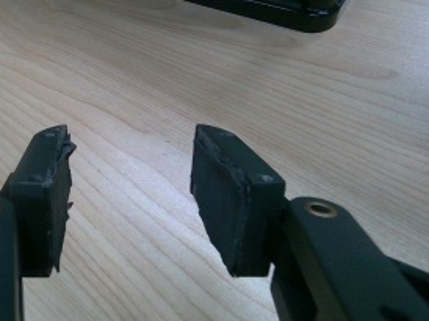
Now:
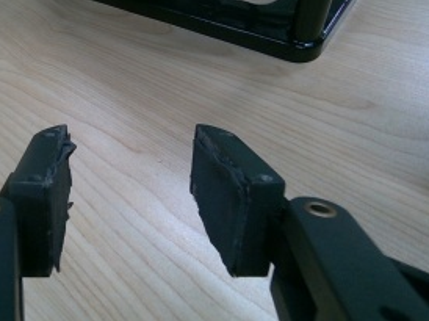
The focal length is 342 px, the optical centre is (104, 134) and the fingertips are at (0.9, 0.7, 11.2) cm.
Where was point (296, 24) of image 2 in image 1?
out of view
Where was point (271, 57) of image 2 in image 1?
[283, 27]
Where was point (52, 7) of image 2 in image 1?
out of view
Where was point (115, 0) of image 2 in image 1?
out of view
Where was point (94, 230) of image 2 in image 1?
[101, 215]
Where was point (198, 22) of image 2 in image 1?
out of view
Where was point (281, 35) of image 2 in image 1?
[293, 3]
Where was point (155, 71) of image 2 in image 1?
[160, 47]
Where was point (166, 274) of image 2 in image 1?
[179, 259]
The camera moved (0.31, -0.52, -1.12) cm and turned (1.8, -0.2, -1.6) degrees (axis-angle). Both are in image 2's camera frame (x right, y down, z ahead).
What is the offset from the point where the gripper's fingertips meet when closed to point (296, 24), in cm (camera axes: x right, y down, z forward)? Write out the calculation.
Same point in image 1: out of view, so can't triangulate
Estimated depth: about 19.6 cm
Right of the camera: about 11.2 cm
Down from the camera: about -6.4 cm
From the fingertips = (right, down, depth) - fingertips = (11.2, -6.4, 19.6) - (0.9, 0.7, 11.2) = (10.3, -7.1, 8.4) cm
Between the fingers? no
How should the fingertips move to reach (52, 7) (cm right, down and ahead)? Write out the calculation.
Same point in image 1: out of view, so can't triangulate
Estimated depth: about 31.2 cm
Right of the camera = (x - centre x) * depth / focal length = (52 - 104) * 31.2 / 342 = -4.7 cm
Down from the camera = (y - centre y) * depth / focal length = (7 - 134) * 31.2 / 342 = -11.6 cm
From the fingertips = (right, down, depth) - fingertips = (-4.7, -11.6, 31.2) - (0.9, 0.7, 11.2) = (-5.6, -12.3, 20.0) cm
Between the fingers? no
